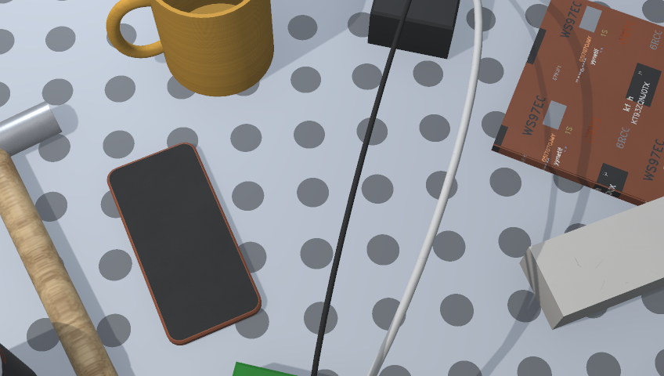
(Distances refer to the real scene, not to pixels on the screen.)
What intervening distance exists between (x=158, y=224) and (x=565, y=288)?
299mm

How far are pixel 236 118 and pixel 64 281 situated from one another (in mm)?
184

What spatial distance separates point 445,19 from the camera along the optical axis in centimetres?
74.1

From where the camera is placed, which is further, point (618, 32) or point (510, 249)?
point (618, 32)

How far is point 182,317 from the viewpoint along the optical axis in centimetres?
68.3

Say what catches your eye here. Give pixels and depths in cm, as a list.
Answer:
- mug (204, 41): 69.0 cm

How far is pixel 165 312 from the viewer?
0.684 m

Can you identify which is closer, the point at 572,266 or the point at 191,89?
the point at 572,266

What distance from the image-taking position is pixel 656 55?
0.774 metres

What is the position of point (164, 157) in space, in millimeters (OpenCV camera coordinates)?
(-129, -23, 733)

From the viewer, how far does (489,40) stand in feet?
2.590

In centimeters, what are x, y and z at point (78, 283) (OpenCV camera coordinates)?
(-18.6, 7.0, 70.0)

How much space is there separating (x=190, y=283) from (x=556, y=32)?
35.8 cm

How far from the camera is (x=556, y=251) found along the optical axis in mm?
678

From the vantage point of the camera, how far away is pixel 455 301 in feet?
2.293

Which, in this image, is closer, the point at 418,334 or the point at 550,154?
the point at 418,334

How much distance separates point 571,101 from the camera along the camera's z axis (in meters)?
0.755

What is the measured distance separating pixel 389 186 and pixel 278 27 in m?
0.169
